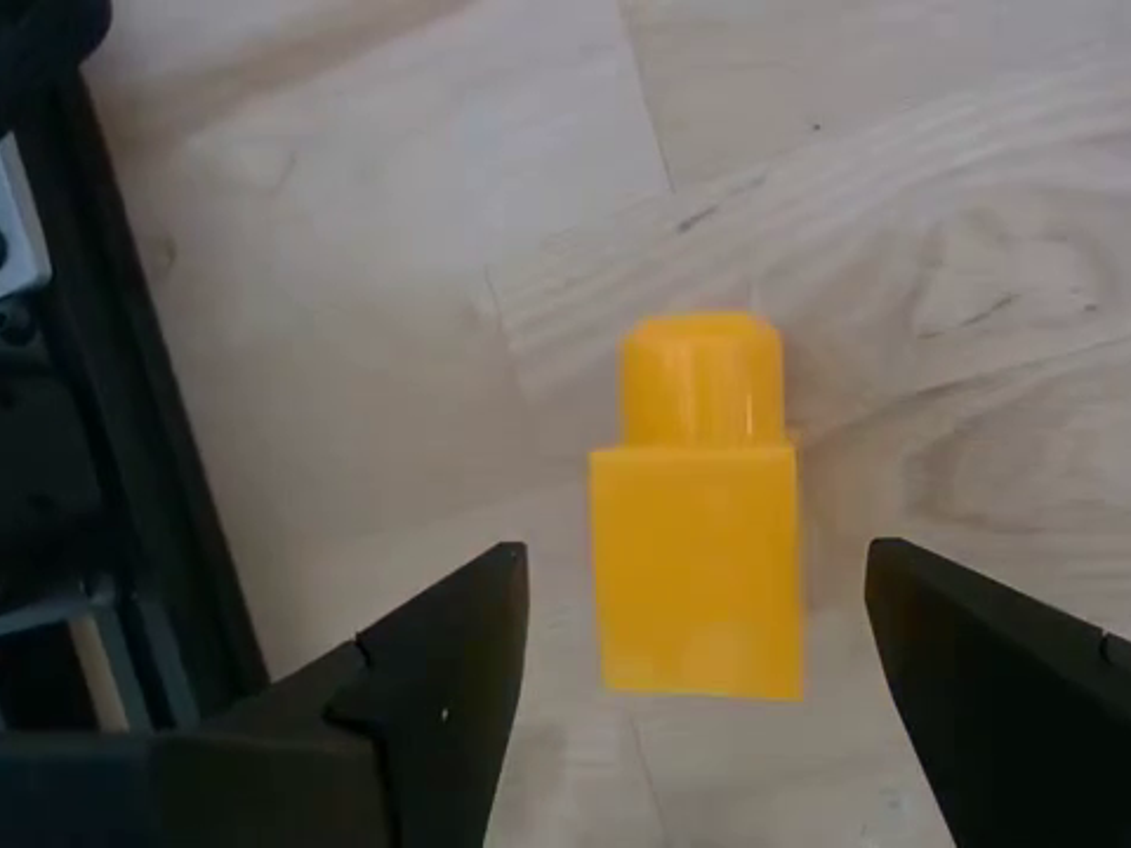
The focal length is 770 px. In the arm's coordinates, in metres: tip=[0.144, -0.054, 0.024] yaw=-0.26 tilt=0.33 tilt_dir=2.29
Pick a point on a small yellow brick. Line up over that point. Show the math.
Small yellow brick: pixel (696, 540)
Going straight down, the gripper lands at: (705, 541)
Offset right in the picture ≈ -0.002 m
Offset up in the picture ≈ 0.000 m
Picture right, in the arm's axes = (cos(yaw), sin(yaw)) = (cos(-0.26), sin(-0.26)) = (0.966, -0.257)
Picture up, in the arm's axes = (-sin(yaw), cos(yaw)) = (0.257, 0.966)
Move = offset right × picture right + offset up × picture up = -0.002 × (0.966, -0.257) + 0.000 × (0.257, 0.966) = (-0.002, 0.001) m
Target = tip + move = (0.144, -0.054) + (-0.002, 0.001) = (0.142, -0.053) m
Distance to move = √((-0.002)² + 0.001²) = 0.002 m
Already lined up (within 0.02 m)? 0.002 < 0.02, so yes
